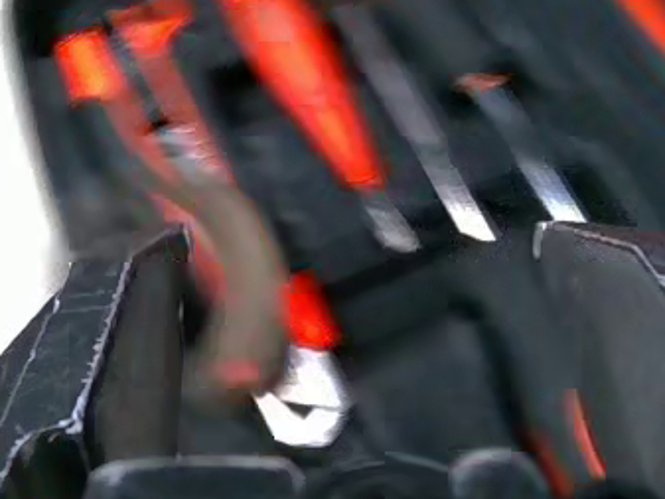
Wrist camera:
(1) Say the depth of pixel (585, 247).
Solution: Roughly 9.6 centimetres
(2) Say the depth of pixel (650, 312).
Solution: Roughly 7.9 centimetres
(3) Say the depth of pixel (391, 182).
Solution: Roughly 21.3 centimetres
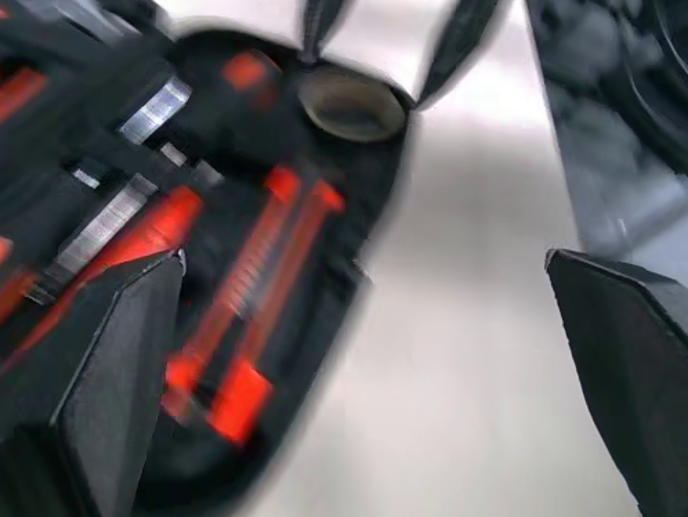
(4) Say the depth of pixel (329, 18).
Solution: Roughly 23.6 centimetres
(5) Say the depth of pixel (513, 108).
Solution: Roughly 37.0 centimetres
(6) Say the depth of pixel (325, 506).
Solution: Roughly 17.7 centimetres
